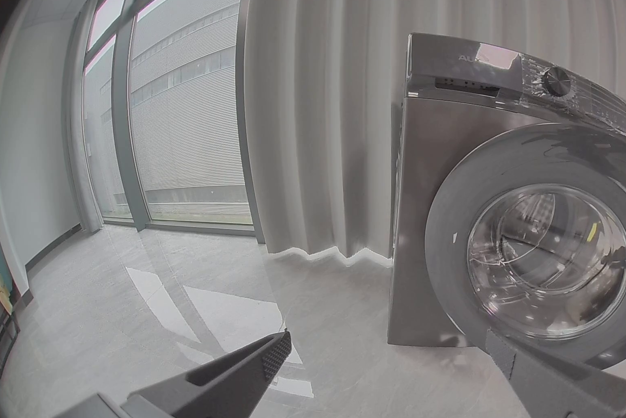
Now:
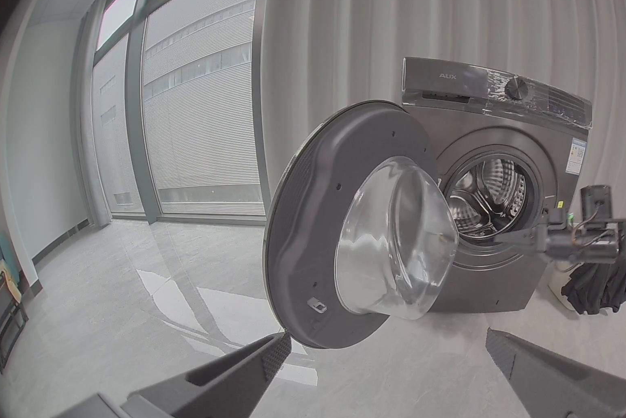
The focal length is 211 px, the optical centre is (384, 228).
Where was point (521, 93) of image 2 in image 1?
[564, 87]
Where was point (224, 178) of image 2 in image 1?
[211, 184]
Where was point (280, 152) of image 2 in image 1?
[266, 153]
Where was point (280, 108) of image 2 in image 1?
[266, 107]
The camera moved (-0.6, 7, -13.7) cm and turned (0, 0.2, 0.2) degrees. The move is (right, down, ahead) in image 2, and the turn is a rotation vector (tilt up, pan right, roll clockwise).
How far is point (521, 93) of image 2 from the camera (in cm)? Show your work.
Match in image 1: (564, 87)
Lens distortion: too large to triangulate
Estimated depth ~ 41.8 cm
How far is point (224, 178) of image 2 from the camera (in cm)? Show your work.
Match in image 1: (211, 184)
Lens distortion: too large to triangulate
Estimated depth ~ 128.5 cm
